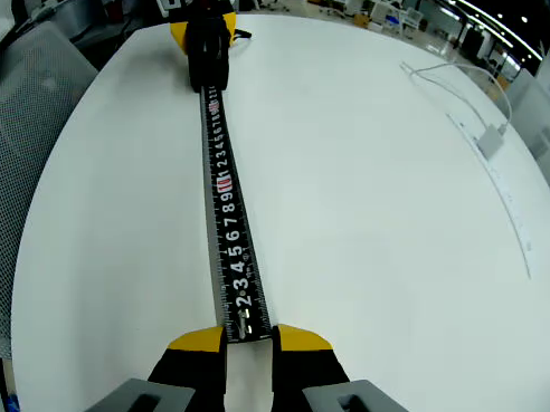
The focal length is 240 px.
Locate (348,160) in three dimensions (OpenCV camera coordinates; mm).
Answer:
(66, -41, 203)

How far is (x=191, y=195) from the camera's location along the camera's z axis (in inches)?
6.45

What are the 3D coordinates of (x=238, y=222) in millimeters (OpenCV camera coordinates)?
(-23, 11, 149)

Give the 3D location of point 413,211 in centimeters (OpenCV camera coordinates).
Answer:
(12.4, 0.5, 18.7)

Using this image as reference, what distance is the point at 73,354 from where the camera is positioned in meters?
0.090

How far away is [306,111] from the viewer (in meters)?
0.231

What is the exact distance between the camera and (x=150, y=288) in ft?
0.417

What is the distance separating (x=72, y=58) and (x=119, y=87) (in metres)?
0.154

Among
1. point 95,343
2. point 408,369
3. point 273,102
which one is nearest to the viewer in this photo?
point 95,343

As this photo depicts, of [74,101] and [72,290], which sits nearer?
[72,290]

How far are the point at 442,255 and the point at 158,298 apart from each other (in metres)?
0.226

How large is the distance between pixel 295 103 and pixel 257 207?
0.441 ft

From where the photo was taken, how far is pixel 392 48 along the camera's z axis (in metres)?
0.441

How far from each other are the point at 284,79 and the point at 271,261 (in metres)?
0.219

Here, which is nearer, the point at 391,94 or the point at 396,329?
the point at 396,329

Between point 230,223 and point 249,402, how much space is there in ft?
0.373

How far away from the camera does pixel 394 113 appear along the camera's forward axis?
0.858 feet

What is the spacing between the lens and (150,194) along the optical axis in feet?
0.523

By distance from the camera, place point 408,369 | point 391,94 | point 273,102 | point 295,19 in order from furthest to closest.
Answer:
1. point 295,19
2. point 391,94
3. point 273,102
4. point 408,369

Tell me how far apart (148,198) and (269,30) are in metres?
0.396

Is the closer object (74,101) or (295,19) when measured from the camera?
(74,101)

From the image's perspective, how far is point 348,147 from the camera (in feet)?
0.695

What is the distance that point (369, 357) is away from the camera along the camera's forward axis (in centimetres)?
12.4
